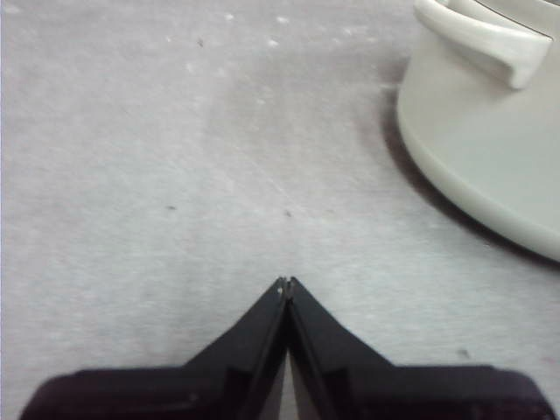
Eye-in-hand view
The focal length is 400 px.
Query: closer to camera: the point at [108, 233] or the point at [218, 330]?
Result: The point at [218, 330]
Query: Tell me if the point at [53, 362] is nearer to the camera than 4.1in.
Result: No
Query: When you look at this picture and think about how far things are from the camera, which would you say is nearer, the point at [84, 41] or the point at [255, 381]?
Result: The point at [255, 381]
